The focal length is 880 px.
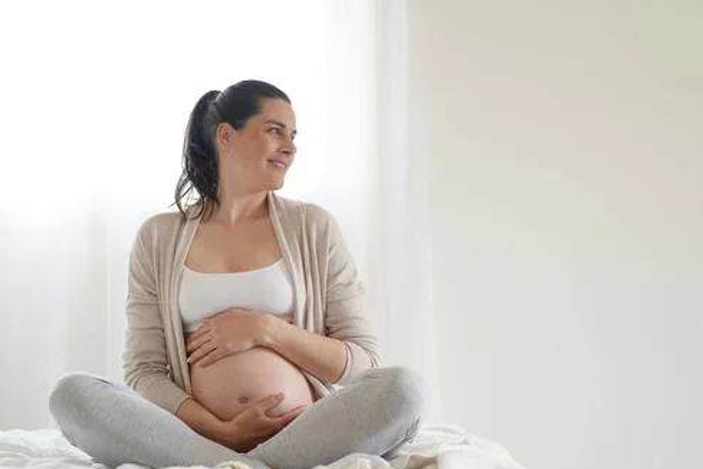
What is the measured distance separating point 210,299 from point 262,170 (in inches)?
12.5

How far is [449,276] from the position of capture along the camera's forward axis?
2.75 meters

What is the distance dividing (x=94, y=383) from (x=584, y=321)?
1.65 m

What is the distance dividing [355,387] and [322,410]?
7 centimetres

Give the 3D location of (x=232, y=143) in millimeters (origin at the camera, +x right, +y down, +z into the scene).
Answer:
(-272, -208, 2018)

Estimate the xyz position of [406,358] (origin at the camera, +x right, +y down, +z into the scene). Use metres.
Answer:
(0.16, 0.37, 2.64)

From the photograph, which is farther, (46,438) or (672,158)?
(672,158)

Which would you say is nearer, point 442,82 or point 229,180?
point 229,180

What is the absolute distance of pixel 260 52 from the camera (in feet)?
9.00

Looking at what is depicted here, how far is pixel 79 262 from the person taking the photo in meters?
2.70

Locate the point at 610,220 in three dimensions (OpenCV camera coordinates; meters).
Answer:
(0.81, -0.04, 2.76)

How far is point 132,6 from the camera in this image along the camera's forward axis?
2.73 m

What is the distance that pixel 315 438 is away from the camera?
150cm

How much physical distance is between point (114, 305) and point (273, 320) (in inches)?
40.6

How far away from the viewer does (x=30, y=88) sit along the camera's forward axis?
2713mm

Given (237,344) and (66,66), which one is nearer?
(237,344)

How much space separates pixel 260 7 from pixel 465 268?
3.38 feet

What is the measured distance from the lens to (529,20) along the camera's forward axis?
110 inches

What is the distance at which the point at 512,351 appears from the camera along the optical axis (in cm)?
273

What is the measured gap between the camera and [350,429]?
1.48 meters

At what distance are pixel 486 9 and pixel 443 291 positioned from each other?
90 centimetres
